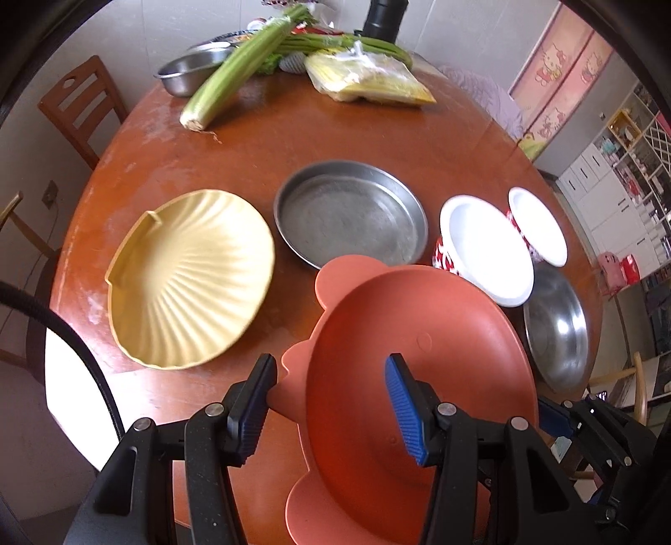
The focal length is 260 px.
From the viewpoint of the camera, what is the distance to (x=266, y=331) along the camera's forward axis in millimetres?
186

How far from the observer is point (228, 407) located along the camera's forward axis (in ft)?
0.260

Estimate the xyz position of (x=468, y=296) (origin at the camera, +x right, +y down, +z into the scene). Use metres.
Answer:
(0.083, 0.002, 0.143)

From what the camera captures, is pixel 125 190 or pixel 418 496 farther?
pixel 125 190

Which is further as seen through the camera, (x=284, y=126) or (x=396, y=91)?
(x=396, y=91)

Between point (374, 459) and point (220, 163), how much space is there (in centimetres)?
30.5

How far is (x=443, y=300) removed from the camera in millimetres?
146

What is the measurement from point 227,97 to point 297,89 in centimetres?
14.0

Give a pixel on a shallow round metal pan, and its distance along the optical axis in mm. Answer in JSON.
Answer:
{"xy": [350, 214], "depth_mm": 238}

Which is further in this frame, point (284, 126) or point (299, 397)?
point (284, 126)

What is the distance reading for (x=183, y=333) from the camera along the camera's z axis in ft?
0.549

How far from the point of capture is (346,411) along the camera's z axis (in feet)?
0.387

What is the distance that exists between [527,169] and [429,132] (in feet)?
0.848

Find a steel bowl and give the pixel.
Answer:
(556, 327)

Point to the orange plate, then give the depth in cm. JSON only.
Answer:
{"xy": [415, 356], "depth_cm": 14.2}

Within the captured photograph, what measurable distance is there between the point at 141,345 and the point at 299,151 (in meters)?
0.256

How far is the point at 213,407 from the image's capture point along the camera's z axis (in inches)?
3.01

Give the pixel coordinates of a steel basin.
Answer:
[189,73]

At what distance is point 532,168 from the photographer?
0.392 metres

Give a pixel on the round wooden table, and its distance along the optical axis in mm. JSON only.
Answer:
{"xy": [260, 138], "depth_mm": 268}

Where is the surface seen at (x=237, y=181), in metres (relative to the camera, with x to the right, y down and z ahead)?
(-0.099, -0.115, 0.236)

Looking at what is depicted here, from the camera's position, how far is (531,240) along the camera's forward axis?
0.669 feet

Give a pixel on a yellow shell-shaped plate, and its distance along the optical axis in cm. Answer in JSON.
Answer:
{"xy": [189, 281], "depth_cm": 18.4}
